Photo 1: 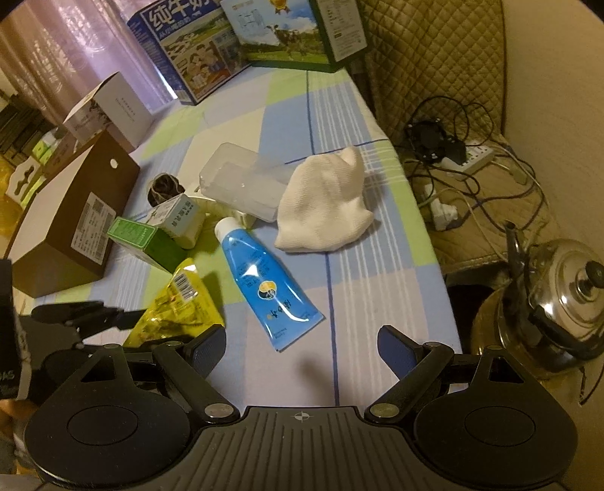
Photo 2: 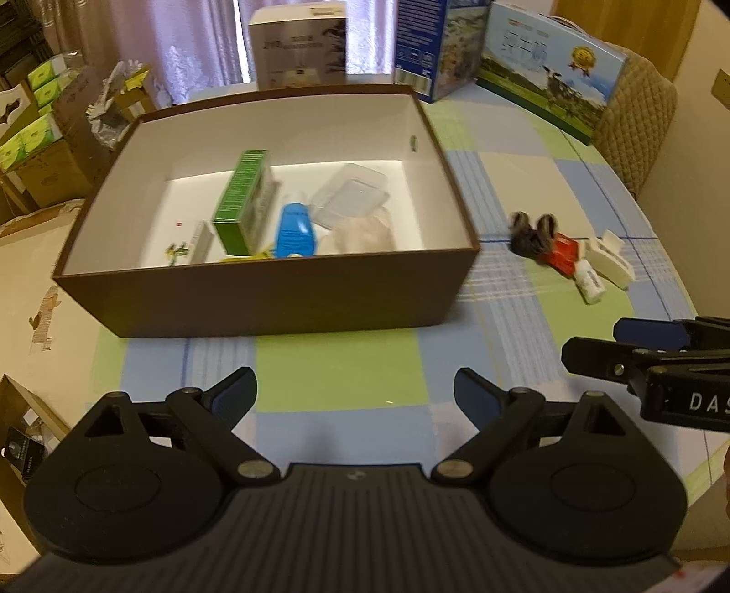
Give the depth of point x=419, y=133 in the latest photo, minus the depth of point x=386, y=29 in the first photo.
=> -12 cm.
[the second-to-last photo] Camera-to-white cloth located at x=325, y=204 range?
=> 24 cm.
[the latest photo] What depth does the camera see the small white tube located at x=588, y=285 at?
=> 32 cm.
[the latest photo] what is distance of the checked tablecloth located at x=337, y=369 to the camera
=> 29 cm.
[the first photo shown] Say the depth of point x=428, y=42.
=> 47 cm.
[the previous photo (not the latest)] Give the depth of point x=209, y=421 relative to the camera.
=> 5 cm.
